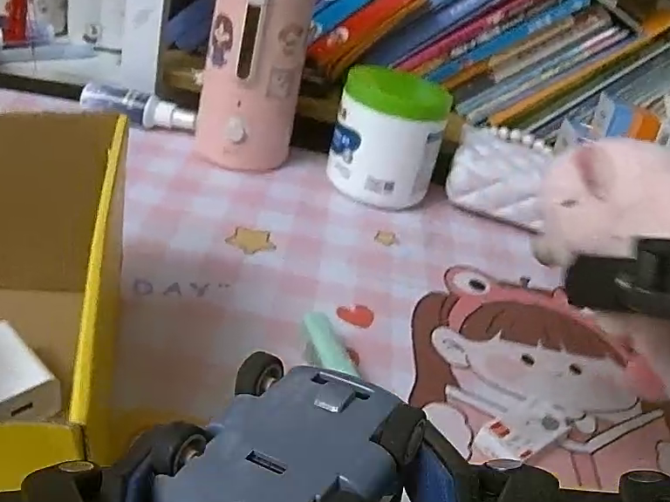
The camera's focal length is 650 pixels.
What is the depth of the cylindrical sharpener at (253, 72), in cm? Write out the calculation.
True size ≈ 8.1 cm
Edges: (205, 64), (300, 80)
Size in pixels = √((300 − 205)² + (80 − 64)²) = 96 px
Distance = focal length × true size ÷ size in pixels = 650 × 8.1 ÷ 96 = 54.8 cm
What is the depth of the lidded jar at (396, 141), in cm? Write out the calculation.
True size ≈ 9.1 cm
Edges: (335, 125), (439, 153)
Size in pixels = √((439 − 335)² + (153 − 125)²) = 108 px
Distance = focal length × true size ÷ size in pixels = 650 × 9.1 ÷ 108 = 54.8 cm
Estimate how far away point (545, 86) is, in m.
0.631
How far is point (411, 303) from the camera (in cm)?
44.3
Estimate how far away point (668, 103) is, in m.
0.616
